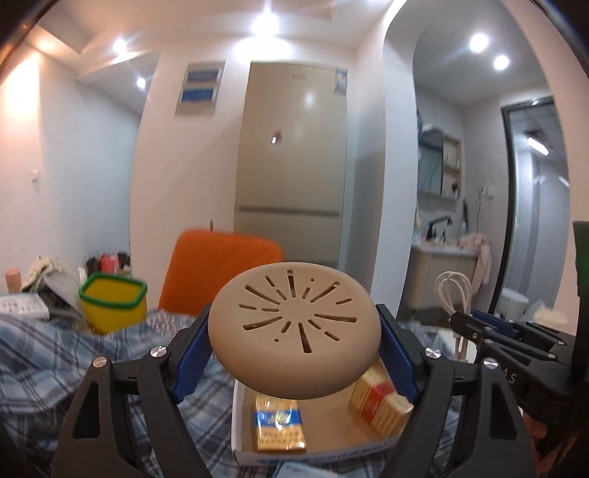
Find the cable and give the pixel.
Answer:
(469, 295)

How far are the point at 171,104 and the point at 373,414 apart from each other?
1975 mm

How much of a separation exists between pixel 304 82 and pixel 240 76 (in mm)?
745

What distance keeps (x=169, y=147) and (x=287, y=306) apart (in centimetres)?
171.8

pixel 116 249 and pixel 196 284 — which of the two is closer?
pixel 196 284

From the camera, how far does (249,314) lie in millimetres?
93

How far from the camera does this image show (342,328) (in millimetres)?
87

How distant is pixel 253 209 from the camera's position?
1.02m

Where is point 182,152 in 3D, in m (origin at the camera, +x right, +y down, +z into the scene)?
(-0.794, -0.666, 1.382)

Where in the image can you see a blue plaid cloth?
[55, 360]

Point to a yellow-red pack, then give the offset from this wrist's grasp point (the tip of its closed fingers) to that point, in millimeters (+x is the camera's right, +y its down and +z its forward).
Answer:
(379, 400), offset (102, 148, 75)

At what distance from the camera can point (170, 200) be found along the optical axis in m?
1.43

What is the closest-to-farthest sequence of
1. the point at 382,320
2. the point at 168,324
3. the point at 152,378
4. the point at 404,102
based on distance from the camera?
1. the point at 152,378
2. the point at 382,320
3. the point at 168,324
4. the point at 404,102

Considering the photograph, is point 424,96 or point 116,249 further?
point 116,249

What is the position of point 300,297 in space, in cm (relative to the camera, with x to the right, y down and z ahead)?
(0.3, 2.5, 10.6)

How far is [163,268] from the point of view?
151.2 cm

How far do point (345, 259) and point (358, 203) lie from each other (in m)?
0.44

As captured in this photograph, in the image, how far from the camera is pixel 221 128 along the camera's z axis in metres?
1.39

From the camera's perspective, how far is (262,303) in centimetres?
10.1

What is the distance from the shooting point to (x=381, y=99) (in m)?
1.11

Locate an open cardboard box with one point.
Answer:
(243, 416)

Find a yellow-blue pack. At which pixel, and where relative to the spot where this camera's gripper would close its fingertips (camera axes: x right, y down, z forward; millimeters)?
[279,426], offset (-15, 165, 59)
